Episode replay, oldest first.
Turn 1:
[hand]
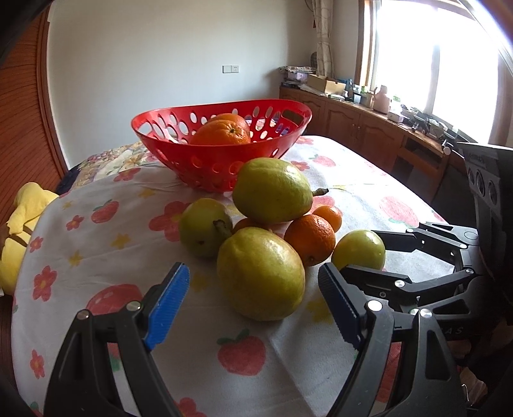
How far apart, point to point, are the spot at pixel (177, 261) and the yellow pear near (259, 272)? 10.3 centimeters.
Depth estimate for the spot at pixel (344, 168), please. 33.5 centimeters.
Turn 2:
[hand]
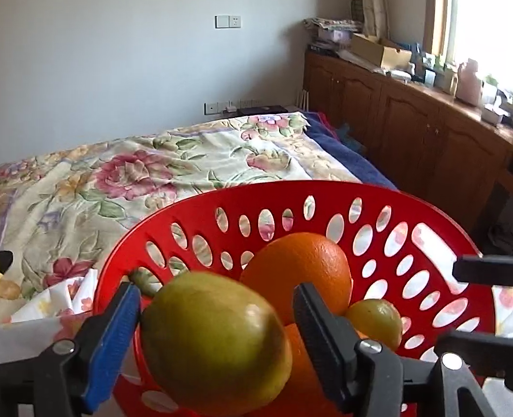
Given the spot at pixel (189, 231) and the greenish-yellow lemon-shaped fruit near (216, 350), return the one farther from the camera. The spot at pixel (189, 231).
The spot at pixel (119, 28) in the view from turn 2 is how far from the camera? 137.4 centimeters.
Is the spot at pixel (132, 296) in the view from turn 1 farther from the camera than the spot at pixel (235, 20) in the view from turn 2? No.
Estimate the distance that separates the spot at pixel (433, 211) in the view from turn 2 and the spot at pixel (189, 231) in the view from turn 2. 19.4 centimeters.
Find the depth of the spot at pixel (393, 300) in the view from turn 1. 9.4 centimeters.
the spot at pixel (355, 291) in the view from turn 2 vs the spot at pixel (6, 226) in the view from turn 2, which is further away The spot at pixel (6, 226) in the view from turn 2.
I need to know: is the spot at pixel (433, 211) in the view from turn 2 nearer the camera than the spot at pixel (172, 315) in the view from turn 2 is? No.
